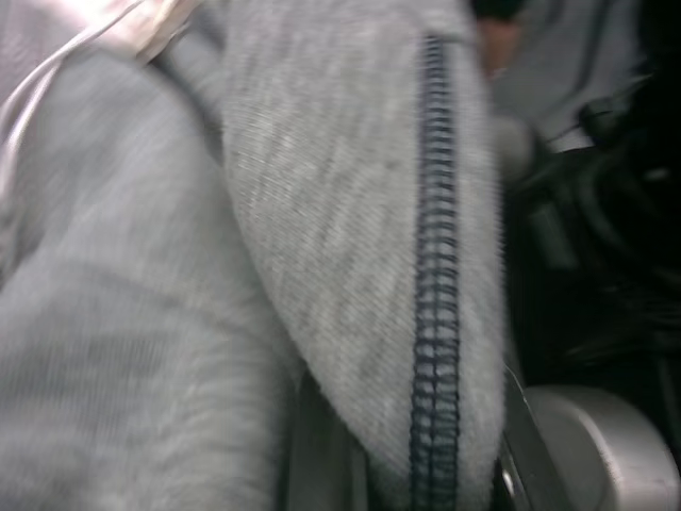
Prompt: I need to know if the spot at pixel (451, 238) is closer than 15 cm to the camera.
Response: yep

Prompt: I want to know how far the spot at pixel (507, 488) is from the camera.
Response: 6.0 cm

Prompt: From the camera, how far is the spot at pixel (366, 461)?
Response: 6.1 cm

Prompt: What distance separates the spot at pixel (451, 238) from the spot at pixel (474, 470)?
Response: 3.3 cm

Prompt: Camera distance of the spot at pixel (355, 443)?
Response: 6.3 cm

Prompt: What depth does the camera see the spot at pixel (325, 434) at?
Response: 6.3 cm

